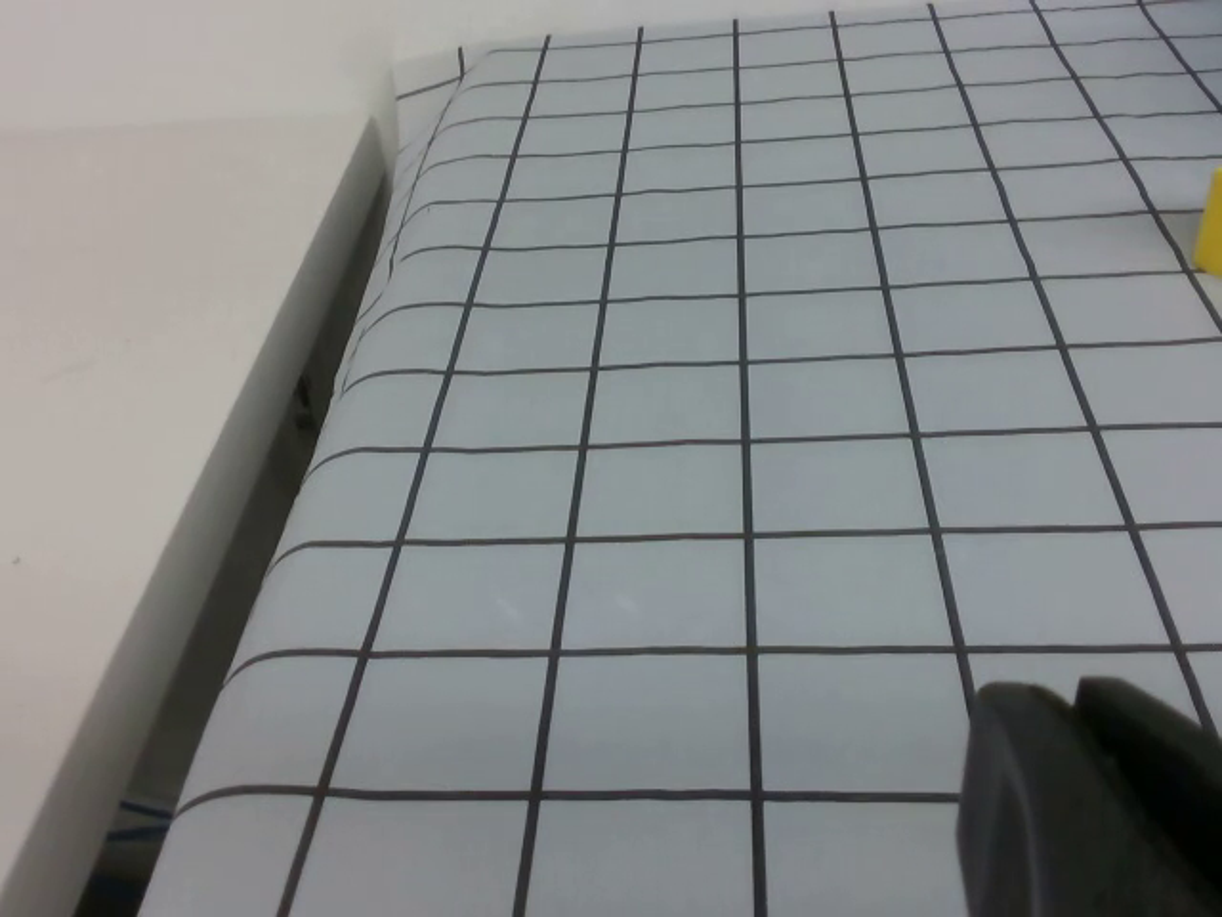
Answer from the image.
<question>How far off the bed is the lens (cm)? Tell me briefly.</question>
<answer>The lens's height over the bed is 21 centimetres.</answer>
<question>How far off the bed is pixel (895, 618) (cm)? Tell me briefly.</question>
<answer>Measured up from the bed, pixel (895, 618) is at 0 centimetres.</answer>
